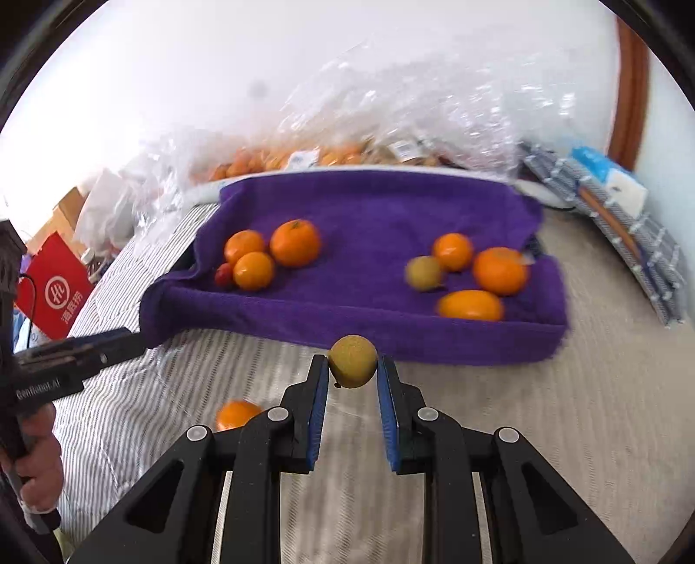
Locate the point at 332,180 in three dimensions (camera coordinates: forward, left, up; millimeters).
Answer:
(301, 23, 138)

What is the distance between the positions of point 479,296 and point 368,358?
92 mm

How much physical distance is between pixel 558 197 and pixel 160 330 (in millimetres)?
477

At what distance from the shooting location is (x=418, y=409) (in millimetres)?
82

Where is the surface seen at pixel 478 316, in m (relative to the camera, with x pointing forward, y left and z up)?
(0.153, -0.079, -0.013)

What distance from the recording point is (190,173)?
1.072 feet

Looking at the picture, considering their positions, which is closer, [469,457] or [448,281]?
[469,457]

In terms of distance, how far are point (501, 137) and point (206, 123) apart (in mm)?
524

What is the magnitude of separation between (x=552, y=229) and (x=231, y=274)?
357 mm

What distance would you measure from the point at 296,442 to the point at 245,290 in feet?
0.583

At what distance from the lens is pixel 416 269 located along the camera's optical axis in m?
0.194

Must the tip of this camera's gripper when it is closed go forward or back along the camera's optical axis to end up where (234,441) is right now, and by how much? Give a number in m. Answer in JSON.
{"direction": "back", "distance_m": 0.060}

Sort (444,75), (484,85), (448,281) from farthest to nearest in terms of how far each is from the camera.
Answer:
(444,75) > (484,85) > (448,281)

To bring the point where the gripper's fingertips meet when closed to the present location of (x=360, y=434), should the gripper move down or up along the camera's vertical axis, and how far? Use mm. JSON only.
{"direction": "down", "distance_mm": 45}

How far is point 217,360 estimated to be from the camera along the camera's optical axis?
185mm

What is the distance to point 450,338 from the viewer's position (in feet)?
0.488

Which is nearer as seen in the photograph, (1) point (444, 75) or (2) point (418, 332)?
(2) point (418, 332)

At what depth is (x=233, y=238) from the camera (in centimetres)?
23.1

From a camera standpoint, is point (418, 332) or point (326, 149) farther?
point (326, 149)

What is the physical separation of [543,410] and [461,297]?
0.322 ft

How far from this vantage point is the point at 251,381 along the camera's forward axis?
172 millimetres

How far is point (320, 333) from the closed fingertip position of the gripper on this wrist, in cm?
4.7

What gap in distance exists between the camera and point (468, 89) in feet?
0.841

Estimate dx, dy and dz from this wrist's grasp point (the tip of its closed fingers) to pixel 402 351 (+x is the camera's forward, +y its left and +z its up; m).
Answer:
(0.036, -0.030, 0.001)

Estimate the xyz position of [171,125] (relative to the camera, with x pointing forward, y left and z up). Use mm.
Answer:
(391, 391, 369)

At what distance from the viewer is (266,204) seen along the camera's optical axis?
31.0 centimetres

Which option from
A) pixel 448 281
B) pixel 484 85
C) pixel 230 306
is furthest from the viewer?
pixel 484 85
